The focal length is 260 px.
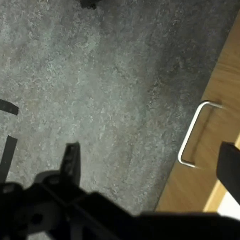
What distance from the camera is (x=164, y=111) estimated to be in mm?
1234

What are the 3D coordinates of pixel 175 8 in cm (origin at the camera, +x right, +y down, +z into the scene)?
(22.4, -45.8, 110.1)

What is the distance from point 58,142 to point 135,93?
44.4cm

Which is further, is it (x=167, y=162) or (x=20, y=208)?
(x=167, y=162)

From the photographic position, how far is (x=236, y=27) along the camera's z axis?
1.412ft

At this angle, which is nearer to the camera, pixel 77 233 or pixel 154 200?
pixel 77 233

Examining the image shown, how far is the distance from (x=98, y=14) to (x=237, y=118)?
2.948 ft

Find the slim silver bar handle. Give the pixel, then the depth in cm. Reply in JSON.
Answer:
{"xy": [189, 131], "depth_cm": 43.3}

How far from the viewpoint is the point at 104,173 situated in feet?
4.32

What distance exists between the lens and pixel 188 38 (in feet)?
3.74

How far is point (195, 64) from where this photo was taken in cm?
117.4

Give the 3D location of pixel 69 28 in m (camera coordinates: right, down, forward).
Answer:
(-0.217, -0.393, 1.112)

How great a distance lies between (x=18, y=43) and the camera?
1122 mm

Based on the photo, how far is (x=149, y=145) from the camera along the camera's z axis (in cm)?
128.1

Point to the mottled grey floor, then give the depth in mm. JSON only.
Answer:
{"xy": [97, 84], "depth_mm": 1188}

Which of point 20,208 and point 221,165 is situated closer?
point 20,208

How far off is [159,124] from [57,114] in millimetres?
481

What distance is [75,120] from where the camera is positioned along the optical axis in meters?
1.24

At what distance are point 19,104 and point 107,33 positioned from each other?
1.711 feet
